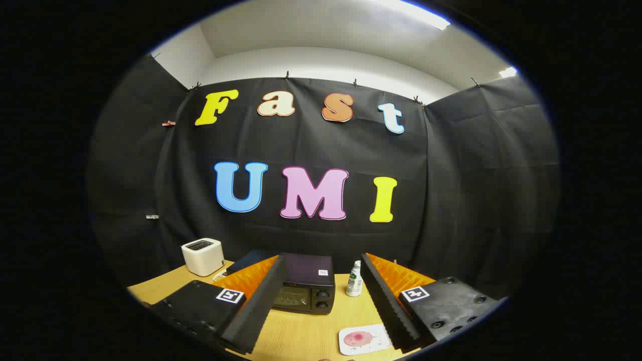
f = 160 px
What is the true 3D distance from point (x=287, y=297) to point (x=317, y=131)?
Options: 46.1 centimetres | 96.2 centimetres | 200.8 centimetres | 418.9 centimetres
96.2 centimetres
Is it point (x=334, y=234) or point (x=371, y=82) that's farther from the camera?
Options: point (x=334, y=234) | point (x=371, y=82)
point (x=371, y=82)
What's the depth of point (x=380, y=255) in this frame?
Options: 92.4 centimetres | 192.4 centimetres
92.4 centimetres
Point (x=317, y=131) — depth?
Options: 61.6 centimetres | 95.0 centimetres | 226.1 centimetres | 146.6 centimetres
95.0 centimetres
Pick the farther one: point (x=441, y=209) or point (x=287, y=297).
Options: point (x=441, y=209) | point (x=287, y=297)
point (x=441, y=209)
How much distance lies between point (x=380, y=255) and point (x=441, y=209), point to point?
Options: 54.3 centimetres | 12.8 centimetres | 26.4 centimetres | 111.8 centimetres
54.3 centimetres
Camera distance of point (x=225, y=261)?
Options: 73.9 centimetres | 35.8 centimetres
73.9 centimetres
